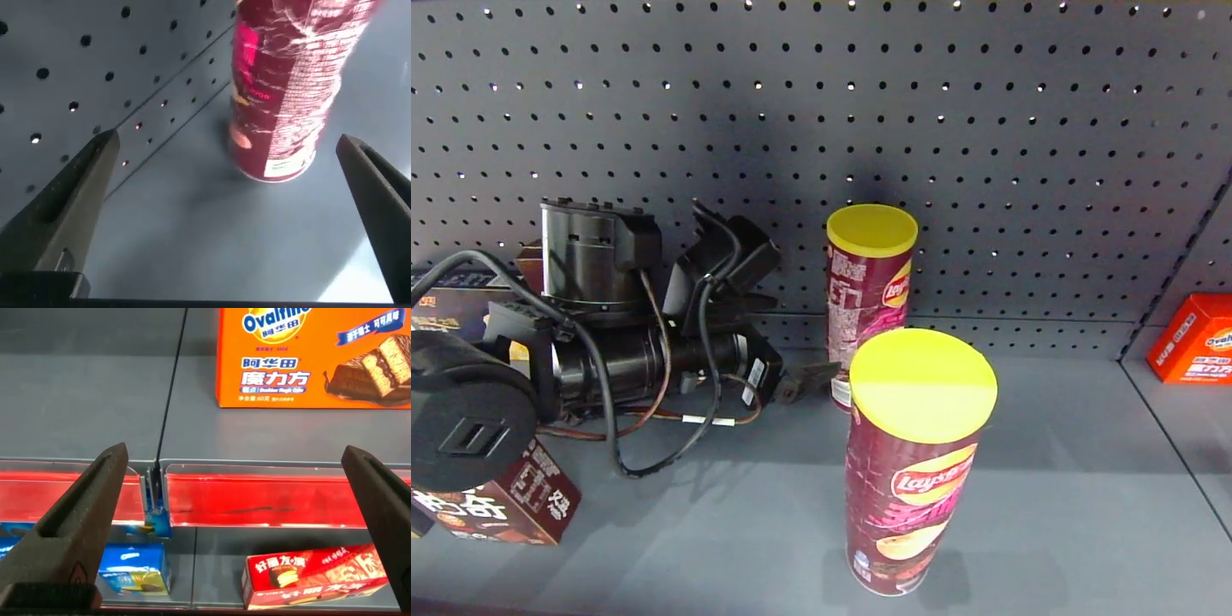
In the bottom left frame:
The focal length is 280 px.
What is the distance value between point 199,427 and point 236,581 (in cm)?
42.4

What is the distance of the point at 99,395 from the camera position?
0.247 m

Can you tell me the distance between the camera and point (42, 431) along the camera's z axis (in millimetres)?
221

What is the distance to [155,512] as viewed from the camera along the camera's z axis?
0.218m

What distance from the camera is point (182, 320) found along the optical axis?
325 millimetres

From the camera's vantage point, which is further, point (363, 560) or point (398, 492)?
point (363, 560)

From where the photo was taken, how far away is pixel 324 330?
0.182 m

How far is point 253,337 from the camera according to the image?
18.6 cm

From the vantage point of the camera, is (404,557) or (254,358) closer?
(404,557)

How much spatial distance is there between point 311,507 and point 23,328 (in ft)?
1.166

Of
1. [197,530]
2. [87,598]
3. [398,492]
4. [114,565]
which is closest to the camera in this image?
[87,598]

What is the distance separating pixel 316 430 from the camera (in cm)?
21.7

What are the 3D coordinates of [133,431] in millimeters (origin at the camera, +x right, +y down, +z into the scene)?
(-56, -24, 220)

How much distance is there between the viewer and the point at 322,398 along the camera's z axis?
22.2cm

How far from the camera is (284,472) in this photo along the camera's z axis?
19.6 centimetres

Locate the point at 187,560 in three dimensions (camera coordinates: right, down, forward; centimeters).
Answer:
(-3.7, 20.3, 57.5)

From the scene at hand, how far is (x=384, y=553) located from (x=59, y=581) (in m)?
0.098

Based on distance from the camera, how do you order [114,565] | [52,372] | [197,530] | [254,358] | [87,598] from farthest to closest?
[197,530], [114,565], [52,372], [254,358], [87,598]

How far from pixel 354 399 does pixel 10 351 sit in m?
0.332

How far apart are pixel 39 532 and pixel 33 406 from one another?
0.203 m

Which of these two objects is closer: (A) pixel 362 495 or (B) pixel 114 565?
(A) pixel 362 495

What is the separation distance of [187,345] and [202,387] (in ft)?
0.239

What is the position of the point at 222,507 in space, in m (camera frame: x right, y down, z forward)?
(0.013, 0.034, 0.209)
